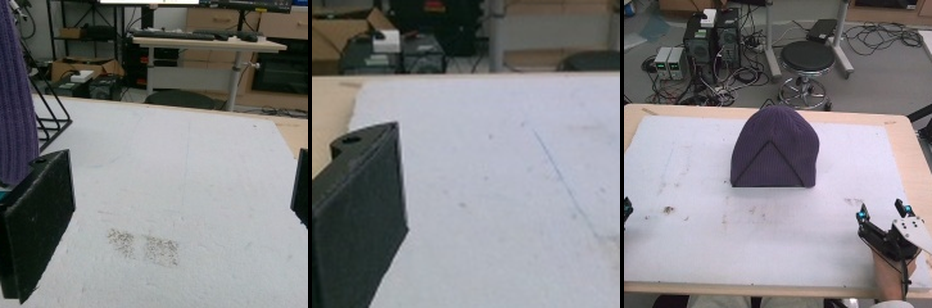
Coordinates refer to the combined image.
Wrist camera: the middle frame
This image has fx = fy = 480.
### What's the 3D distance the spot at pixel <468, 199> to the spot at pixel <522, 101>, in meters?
About 0.160 m, straight-line.

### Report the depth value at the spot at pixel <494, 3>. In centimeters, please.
About 184.2 cm from the camera.

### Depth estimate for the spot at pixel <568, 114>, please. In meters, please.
0.373 m.

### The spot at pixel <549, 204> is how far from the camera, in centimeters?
25.7 cm from the camera.

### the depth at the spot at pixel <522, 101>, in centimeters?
I'd estimate 40.1 cm.

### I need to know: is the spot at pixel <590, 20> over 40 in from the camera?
yes

